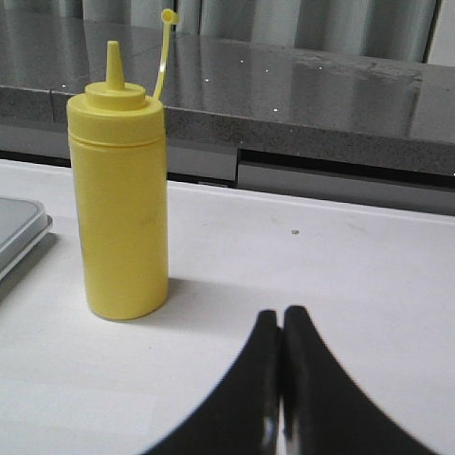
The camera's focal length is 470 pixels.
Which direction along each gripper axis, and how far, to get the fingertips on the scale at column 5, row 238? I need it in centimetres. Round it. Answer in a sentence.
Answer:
The gripper should go 23cm left, 8cm down and 25cm forward.
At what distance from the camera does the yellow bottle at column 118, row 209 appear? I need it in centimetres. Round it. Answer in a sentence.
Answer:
It's 31cm away.
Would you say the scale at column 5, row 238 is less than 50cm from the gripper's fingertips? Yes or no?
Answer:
yes
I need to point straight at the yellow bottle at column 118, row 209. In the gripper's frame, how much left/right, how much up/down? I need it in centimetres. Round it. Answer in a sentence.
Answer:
Go 11cm left and 4cm down.
